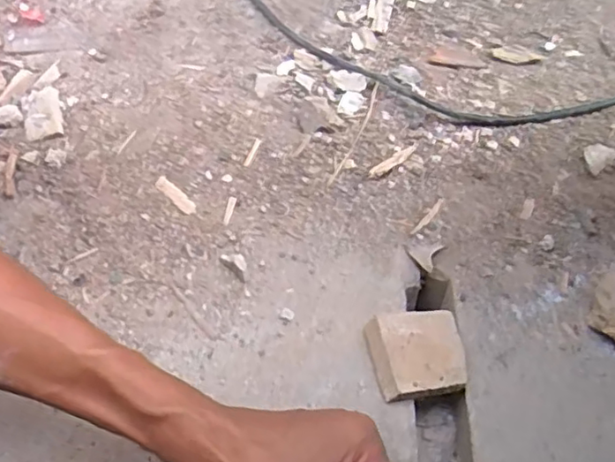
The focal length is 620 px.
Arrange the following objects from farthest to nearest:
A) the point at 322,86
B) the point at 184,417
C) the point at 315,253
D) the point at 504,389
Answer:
the point at 322,86 → the point at 315,253 → the point at 504,389 → the point at 184,417

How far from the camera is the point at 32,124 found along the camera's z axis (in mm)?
548

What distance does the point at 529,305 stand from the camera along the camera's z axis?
45.1 centimetres

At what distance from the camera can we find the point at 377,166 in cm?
51.6

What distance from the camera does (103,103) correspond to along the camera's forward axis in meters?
0.567

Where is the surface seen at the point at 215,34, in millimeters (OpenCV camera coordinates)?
(-87, -188, 591)

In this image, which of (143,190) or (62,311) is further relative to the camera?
(143,190)

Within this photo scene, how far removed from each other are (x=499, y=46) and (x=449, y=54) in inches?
1.85

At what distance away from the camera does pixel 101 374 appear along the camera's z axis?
29.6 cm

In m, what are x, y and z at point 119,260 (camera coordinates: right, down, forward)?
(-0.145, 0.022, 0.478)

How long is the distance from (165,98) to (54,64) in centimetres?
11.4

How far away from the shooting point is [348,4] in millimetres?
599

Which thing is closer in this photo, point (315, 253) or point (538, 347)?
point (538, 347)

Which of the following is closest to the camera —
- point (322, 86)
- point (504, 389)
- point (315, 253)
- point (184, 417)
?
point (184, 417)

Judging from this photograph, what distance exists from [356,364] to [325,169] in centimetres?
16.8

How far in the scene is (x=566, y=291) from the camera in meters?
0.454

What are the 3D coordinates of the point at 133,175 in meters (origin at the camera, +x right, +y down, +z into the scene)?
(-0.146, -0.047, 0.520)

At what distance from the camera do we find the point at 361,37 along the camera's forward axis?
1.898 feet

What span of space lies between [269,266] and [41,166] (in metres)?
0.216

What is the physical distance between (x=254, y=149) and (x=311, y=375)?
0.683ft

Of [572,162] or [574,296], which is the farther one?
[572,162]

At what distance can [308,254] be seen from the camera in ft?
1.579

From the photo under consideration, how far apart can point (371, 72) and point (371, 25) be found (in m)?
0.060
